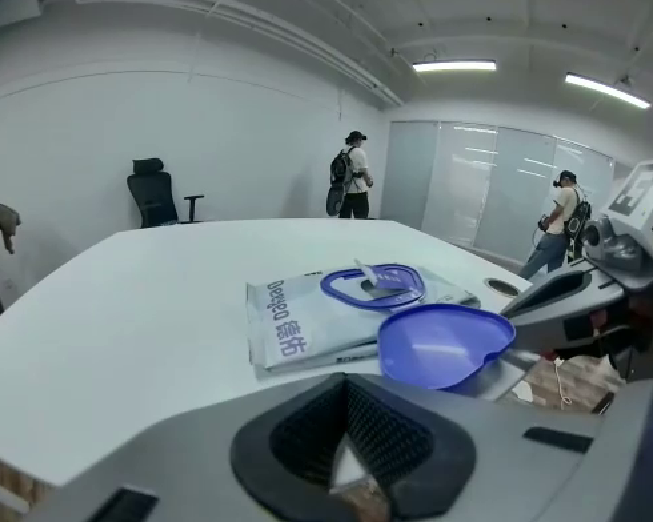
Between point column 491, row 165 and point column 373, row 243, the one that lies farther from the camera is point column 491, row 165.
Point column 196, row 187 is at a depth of two hundred one centimetres.
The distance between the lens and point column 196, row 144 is one hundred eighty-five centimetres.
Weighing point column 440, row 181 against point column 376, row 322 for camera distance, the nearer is point column 376, row 322.
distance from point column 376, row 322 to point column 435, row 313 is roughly five centimetres
